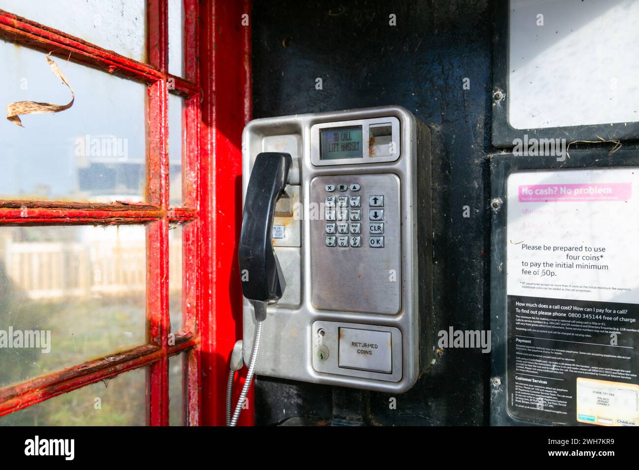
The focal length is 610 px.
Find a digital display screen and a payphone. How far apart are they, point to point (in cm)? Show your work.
Digital display screen: at (340, 143), depth ≈ 93.0 cm
Payphone: at (338, 248), depth ≈ 92.7 cm
Difference across the image ≈ 15.9 cm
Depth difference = 93.0 - 92.7 = 0.3 cm
Distance = √(difference across the image² + depth difference²) = √(15.9² + 0.3²) = 15.9 cm
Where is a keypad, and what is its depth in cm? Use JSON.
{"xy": [352, 217], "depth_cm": 91.7}
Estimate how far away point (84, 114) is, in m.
0.815
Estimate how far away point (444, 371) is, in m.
1.018
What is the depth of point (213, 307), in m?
1.022
